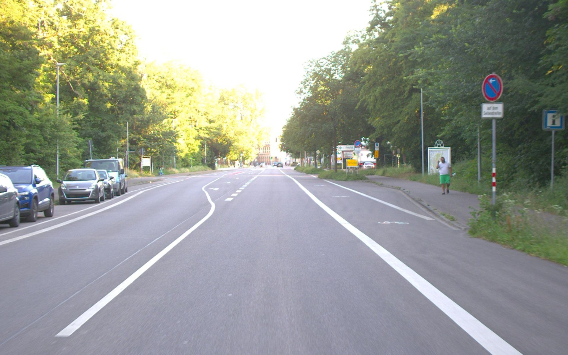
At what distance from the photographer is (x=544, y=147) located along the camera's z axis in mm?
37262

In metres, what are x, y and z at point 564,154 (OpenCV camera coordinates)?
(9.85, -0.68, 35.34)

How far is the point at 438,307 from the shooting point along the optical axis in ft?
36.2

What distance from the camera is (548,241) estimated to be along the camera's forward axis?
706 inches

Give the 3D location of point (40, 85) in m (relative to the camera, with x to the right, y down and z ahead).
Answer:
(-13.28, -4.82, 55.67)

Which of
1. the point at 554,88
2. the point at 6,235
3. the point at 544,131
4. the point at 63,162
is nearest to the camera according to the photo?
the point at 6,235

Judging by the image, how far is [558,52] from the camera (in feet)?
114

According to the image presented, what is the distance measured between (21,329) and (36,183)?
20.1 meters

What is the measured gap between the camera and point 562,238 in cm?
1650

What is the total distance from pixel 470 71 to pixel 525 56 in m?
2.91

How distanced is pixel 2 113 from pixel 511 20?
23801mm

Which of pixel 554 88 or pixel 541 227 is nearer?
pixel 541 227

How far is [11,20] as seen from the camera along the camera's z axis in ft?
151

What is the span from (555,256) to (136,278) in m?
7.00

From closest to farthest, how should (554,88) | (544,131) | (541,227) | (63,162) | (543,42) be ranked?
(541,227) < (554,88) < (543,42) < (544,131) < (63,162)

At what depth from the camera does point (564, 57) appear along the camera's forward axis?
2918 centimetres

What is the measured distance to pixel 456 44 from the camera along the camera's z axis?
122 feet

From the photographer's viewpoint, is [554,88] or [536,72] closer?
[554,88]

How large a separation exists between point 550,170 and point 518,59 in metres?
4.53

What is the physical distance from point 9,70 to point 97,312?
38.1 meters

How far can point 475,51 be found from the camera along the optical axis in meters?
37.1

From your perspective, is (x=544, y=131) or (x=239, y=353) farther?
(x=544, y=131)

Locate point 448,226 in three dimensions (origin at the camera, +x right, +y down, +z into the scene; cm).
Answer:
(425, 134, 2593)
